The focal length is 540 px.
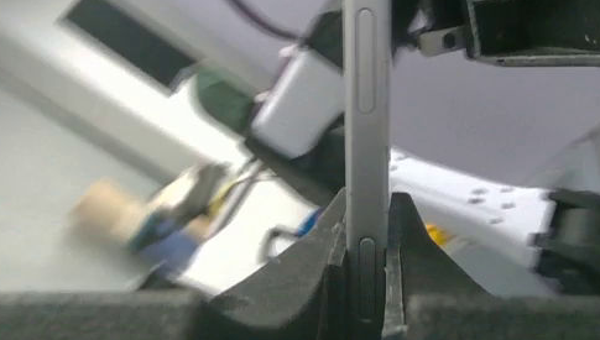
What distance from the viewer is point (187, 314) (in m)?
0.04

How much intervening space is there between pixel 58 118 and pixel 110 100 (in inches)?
15.63

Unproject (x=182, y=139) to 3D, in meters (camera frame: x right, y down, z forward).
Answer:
(-0.688, -0.193, 3.404)

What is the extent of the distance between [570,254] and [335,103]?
243 mm

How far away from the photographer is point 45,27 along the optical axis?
344.0 cm

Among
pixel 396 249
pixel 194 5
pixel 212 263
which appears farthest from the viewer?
pixel 212 263

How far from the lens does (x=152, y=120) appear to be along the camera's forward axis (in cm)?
338.1

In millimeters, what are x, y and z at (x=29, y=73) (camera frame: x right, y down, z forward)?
(-1553, -572, 3409)

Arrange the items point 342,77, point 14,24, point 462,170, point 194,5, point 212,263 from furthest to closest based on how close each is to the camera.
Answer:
point 14,24 > point 212,263 > point 462,170 > point 194,5 > point 342,77

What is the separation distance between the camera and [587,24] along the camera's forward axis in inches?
5.67

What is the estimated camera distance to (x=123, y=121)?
343.3cm

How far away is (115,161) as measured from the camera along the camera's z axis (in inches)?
137.89

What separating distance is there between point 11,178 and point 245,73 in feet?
9.10

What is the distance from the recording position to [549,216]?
46.2cm

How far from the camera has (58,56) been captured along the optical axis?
335.9 centimetres

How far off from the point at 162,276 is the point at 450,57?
241.8 centimetres

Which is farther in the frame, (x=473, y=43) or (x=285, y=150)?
(x=285, y=150)

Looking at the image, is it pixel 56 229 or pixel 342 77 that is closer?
pixel 342 77

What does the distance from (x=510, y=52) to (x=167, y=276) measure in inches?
111.53

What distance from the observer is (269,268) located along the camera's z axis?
9.3 centimetres

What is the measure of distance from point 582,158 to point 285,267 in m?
0.73

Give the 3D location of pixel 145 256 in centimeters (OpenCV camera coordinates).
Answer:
(-78.3, 44.3, 301.0)
